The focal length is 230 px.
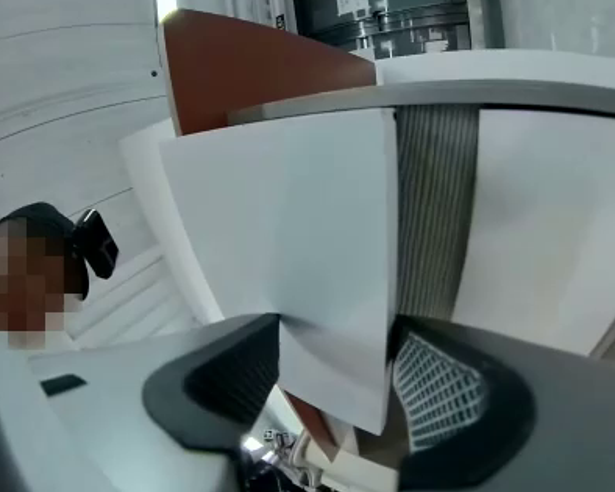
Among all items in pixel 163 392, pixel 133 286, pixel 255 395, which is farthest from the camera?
pixel 133 286

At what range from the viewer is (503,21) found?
112.4cm

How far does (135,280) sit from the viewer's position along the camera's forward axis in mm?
1992

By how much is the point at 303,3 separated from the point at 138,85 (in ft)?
8.574

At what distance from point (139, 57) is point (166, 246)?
5.642 feet

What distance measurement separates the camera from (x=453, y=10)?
1.500 m

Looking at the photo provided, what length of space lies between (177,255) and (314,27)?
3.398 m

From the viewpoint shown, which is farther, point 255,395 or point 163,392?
point 255,395

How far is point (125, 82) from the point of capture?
1.461 metres

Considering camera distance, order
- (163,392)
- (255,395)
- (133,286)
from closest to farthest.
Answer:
1. (163,392)
2. (255,395)
3. (133,286)

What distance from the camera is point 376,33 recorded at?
2.131 m

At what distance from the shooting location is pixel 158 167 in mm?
1354

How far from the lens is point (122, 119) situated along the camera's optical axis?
5.142 feet

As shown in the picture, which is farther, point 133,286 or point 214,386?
point 133,286

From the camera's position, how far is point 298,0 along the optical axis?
7.519 feet

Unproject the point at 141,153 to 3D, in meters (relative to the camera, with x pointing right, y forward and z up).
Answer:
(-1.174, 1.394, 0.587)

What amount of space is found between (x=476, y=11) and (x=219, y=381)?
10.750 ft

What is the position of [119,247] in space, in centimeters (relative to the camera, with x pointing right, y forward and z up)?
(-163.4, 181.2, -7.4)

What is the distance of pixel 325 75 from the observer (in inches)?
9.43

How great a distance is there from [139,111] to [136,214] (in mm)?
916

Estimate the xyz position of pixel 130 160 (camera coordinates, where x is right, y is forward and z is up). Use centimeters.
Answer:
(-143.6, 158.6, 61.9)

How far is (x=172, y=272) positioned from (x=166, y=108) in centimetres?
159.9
